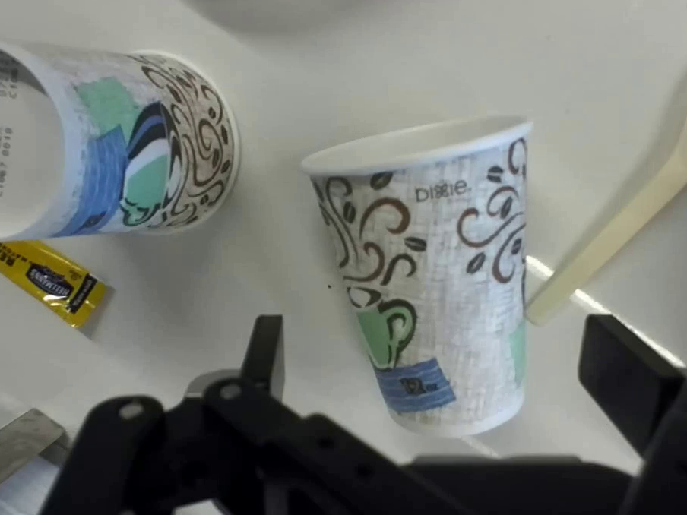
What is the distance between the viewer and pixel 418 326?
203 millimetres

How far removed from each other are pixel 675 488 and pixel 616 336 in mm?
66

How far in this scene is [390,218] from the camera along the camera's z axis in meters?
0.188

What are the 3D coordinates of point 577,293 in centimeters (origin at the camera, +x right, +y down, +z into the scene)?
(10.8, 1.7, 26.0)

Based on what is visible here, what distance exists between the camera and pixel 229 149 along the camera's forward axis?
0.262m

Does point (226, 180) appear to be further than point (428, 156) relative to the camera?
Yes

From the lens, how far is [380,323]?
0.696 feet

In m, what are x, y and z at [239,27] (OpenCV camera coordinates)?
(-0.048, -0.107, 0.259)

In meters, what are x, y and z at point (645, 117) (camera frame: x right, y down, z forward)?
(0.128, -0.060, 0.241)

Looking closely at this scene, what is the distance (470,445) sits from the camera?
0.927ft

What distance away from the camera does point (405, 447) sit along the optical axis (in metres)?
0.288

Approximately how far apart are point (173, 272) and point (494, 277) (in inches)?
6.59

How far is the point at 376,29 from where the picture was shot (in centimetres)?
25.0

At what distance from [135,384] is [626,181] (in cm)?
26.6

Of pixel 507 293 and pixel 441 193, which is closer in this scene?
pixel 441 193

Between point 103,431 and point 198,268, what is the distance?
0.620 feet

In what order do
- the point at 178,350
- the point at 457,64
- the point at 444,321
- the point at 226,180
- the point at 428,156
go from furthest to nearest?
the point at 178,350
the point at 226,180
the point at 457,64
the point at 444,321
the point at 428,156

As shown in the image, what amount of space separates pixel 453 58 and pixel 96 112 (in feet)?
0.499

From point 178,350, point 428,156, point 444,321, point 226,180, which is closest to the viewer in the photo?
point 428,156

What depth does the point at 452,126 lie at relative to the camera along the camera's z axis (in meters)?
0.252

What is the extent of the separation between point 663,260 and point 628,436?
0.467 ft

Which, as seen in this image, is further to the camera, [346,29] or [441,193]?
[346,29]

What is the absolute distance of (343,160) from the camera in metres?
0.261
